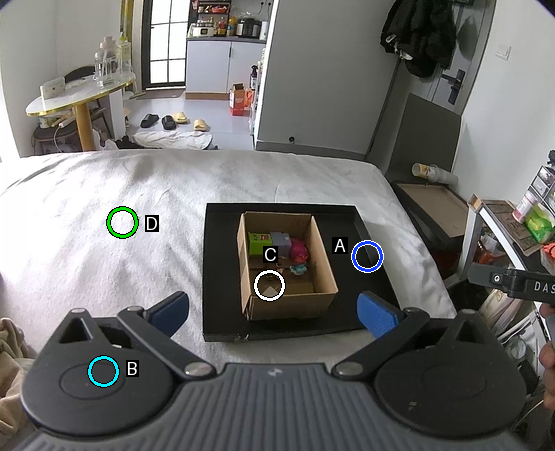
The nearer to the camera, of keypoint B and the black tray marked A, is keypoint B.
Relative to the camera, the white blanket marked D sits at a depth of 20.0 in.
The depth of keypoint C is 17.9 in.
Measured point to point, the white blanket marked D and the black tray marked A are 25.7 in apart.
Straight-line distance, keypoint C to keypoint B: 16.8 in.
